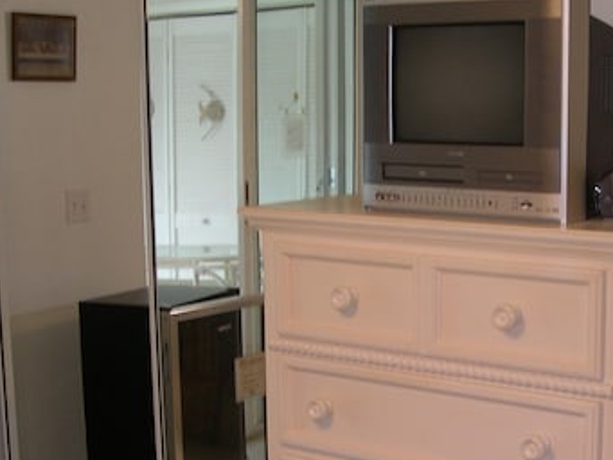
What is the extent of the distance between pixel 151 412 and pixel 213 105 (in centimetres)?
92

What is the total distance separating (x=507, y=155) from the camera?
2.15m

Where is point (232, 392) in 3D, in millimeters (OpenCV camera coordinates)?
(-199, 440, 3349)

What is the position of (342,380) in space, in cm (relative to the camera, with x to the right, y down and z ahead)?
(7, 28, 232)

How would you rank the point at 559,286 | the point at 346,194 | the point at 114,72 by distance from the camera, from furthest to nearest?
the point at 114,72 → the point at 346,194 → the point at 559,286

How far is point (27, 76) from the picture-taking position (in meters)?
3.66

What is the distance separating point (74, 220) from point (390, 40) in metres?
1.58

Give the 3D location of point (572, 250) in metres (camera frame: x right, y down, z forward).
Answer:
(0.43, 0.03, 2.00)

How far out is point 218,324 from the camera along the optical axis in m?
3.35

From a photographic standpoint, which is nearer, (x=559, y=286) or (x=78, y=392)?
(x=559, y=286)

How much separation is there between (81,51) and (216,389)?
101 cm

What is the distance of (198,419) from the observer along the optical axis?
342 cm

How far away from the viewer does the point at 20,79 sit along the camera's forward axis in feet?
12.1

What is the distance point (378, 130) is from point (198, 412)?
1341mm

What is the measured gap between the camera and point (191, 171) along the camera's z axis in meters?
3.33

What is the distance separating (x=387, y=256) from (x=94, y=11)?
1.57 m

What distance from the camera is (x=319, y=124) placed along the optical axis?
307 centimetres

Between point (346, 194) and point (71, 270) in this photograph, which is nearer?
point (346, 194)

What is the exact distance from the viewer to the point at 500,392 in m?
2.12

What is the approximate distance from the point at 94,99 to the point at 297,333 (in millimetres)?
1391

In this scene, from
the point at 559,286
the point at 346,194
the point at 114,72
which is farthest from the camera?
the point at 114,72

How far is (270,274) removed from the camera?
94.8 inches

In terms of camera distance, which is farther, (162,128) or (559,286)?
(162,128)
